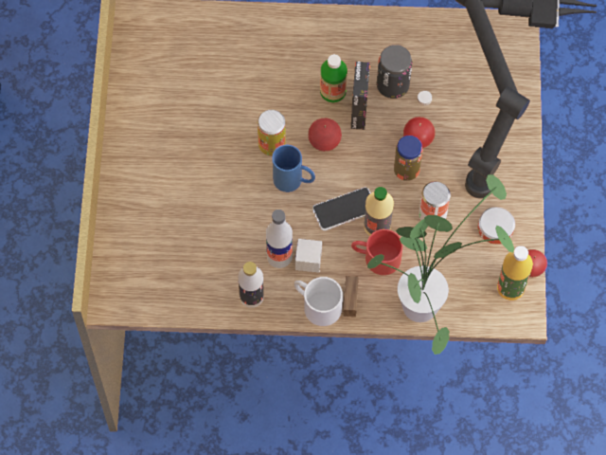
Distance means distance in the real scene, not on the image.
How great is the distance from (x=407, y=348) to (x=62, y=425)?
96.9cm

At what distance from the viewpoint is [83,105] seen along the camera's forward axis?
5.22m

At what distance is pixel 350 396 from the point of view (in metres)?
4.85

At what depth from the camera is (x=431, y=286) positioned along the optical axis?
158.63 inches

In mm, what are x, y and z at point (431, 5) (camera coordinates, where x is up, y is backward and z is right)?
(673, -5362, 389)

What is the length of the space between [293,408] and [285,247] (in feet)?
2.92

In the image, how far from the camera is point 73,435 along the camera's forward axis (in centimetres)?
479.8

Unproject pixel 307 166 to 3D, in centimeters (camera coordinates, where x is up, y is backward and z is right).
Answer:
(14.7, -427.0, 1.0)

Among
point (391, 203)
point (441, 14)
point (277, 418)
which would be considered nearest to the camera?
point (391, 203)

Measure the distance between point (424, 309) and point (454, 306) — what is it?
0.14m

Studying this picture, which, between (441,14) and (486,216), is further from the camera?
(441,14)

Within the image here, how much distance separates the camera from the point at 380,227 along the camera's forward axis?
13.576 ft

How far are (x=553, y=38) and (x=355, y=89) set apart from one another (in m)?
1.33

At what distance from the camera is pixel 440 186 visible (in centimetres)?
411.4

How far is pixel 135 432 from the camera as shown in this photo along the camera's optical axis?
480.2cm

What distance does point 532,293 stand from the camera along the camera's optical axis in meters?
4.13

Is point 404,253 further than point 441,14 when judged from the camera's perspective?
No
